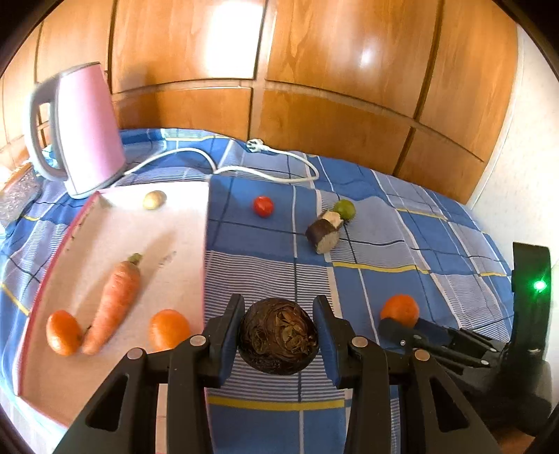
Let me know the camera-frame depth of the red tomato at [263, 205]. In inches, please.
That's 11 in.

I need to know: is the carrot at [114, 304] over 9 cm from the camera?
Yes

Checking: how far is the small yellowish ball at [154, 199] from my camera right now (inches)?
It's about 10 in away.

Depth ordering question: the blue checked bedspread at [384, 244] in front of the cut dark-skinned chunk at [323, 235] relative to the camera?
No

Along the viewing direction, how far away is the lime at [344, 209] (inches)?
It's 12 in away.

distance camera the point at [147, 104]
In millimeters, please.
The camera is 358 mm from the point at [147, 104].

